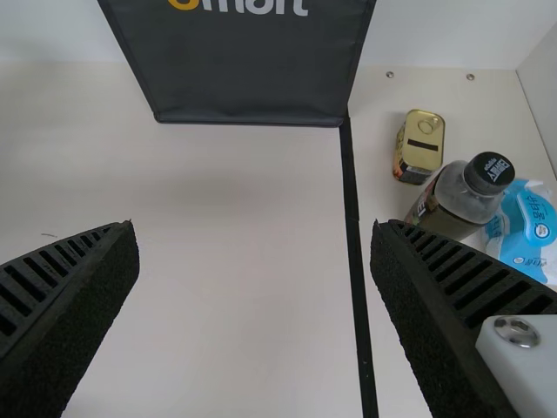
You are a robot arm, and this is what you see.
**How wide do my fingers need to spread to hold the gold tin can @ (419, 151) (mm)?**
61mm

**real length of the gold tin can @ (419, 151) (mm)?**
107mm

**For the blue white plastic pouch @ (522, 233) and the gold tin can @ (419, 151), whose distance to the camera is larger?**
The gold tin can

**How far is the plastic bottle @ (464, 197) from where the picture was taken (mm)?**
339mm

